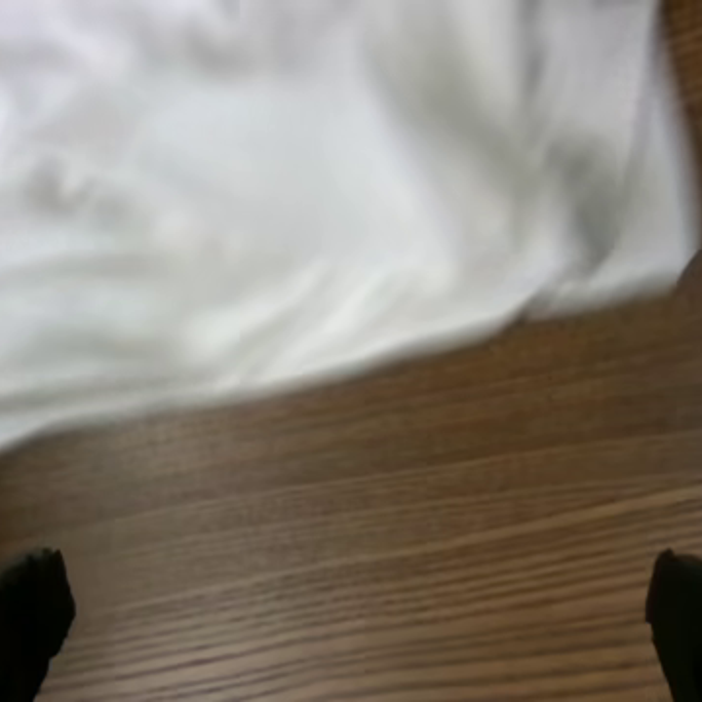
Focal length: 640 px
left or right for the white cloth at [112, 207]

Left

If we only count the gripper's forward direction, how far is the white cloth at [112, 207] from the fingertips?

0.170 m

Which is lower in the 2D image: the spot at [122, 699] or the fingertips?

The spot at [122, 699]

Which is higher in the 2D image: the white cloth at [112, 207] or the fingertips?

The white cloth at [112, 207]

